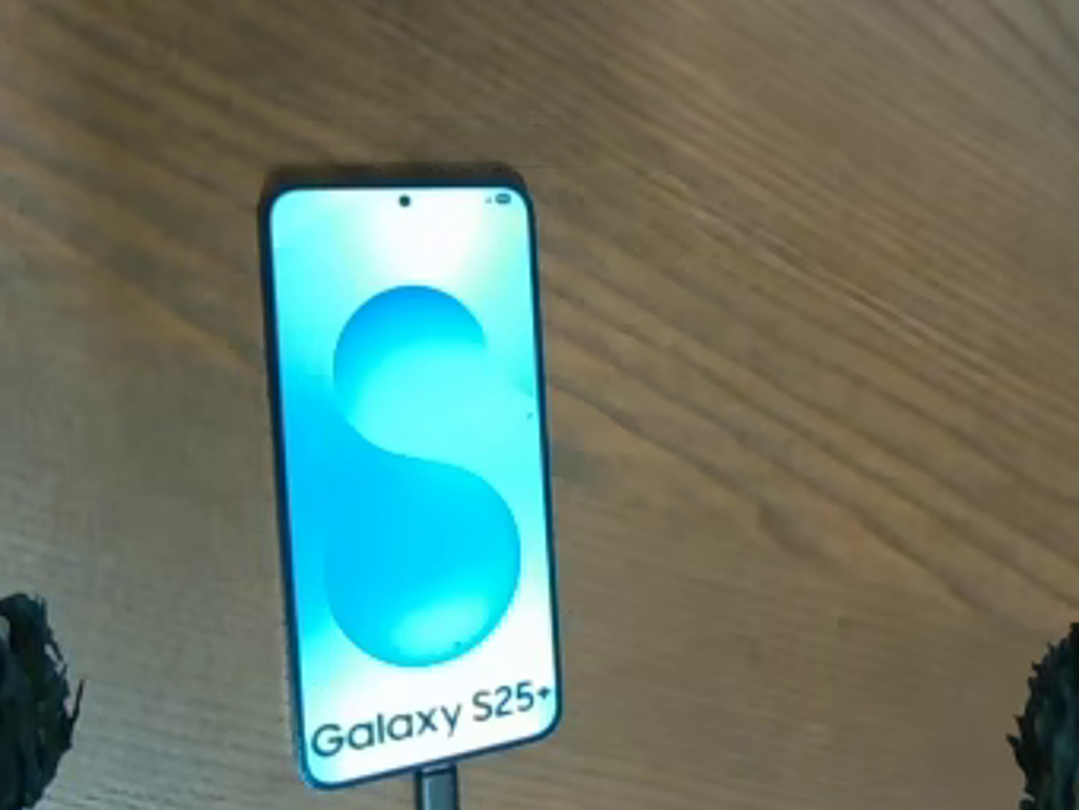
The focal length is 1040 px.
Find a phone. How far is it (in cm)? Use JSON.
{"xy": [401, 268], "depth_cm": 27.3}
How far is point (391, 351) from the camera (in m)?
0.272
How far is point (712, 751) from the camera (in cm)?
32.7
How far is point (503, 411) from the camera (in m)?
0.286
